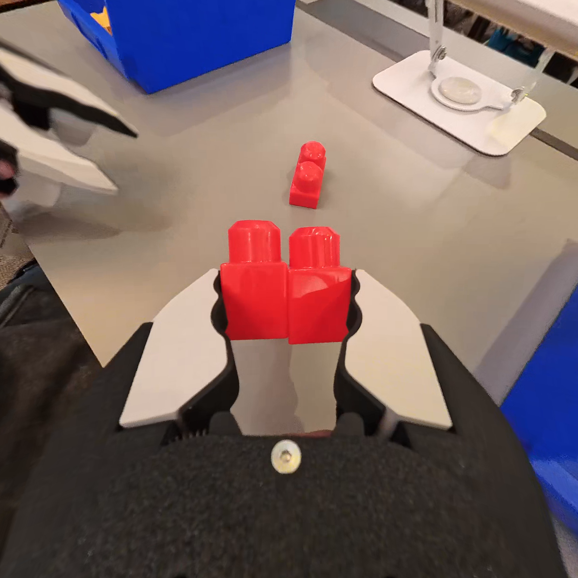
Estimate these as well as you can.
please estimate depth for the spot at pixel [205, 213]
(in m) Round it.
around 0.26 m

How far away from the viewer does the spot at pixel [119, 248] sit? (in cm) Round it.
around 24 cm

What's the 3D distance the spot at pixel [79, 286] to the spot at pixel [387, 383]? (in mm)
around 270 mm

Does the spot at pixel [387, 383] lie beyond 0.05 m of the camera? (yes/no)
yes

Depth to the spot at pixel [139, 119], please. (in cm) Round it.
around 32 cm

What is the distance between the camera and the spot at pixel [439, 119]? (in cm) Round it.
around 34 cm

